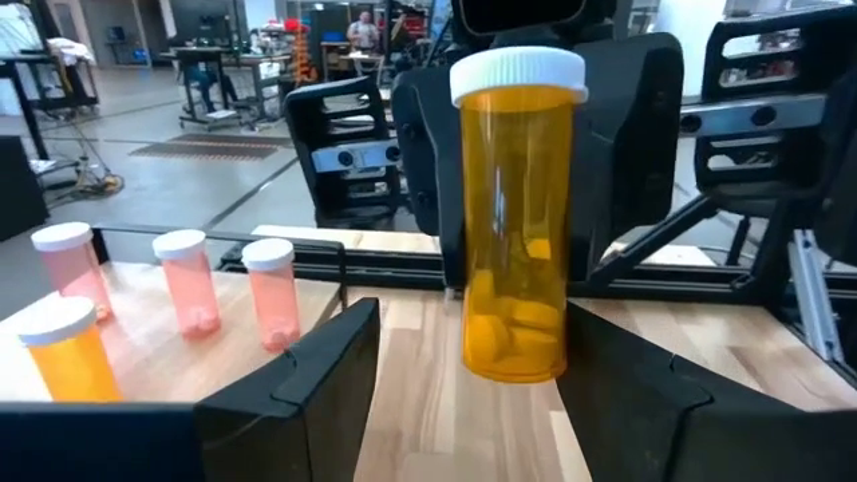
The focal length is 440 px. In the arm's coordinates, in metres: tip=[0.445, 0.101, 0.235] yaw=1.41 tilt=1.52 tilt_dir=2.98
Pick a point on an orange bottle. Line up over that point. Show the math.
Orange bottle: at (516, 216)
Going straight down, the gripper lands at: (471, 320)
Error right in the image ≈ 0.007 m
Error up in the image ≈ -0.011 m (measured in the arm's xy plane; from this camera angle, the point appears above the landing spot)
Image right, in the arm's axes = (cos(yaw), sin(yaw)) = (cos(1.41), sin(1.41)) = (0.160, 0.987)
Image up, in the arm's axes = (-sin(yaw), cos(yaw)) = (-0.987, 0.160)
Move = error right × image right + error up × image up = 0.007 × (0.160, 0.987) + (-0.011) × (-0.987, 0.160) = (0.012, 0.005) m
Goal = tip + move = (0.445, 0.101) + (0.012, 0.005) = (0.457, 0.106) m
Distance to move = √(0.012² + 0.005²) = 0.013 m
Lined up already (within 0.02 m)? 0.013 < 0.02, so yes
